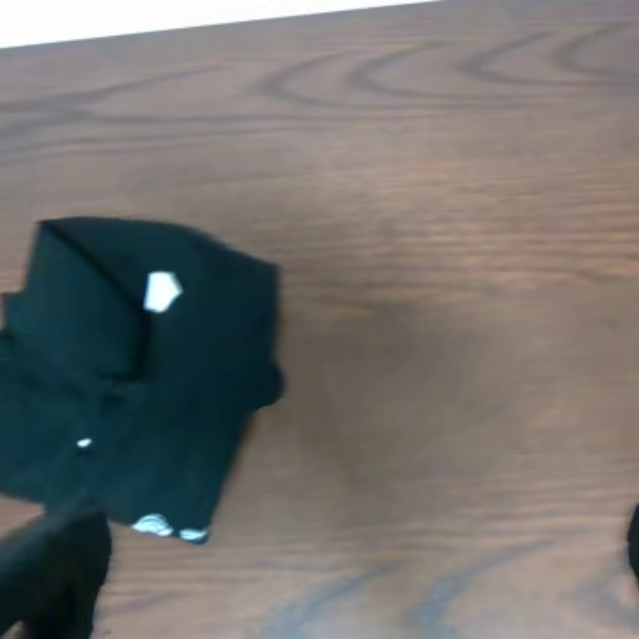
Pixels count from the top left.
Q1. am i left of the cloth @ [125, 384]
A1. No.

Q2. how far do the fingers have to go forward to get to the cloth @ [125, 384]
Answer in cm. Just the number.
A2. 24.4

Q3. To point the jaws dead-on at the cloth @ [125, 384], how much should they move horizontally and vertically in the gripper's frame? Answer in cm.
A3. 15.9 left / 12.8 down

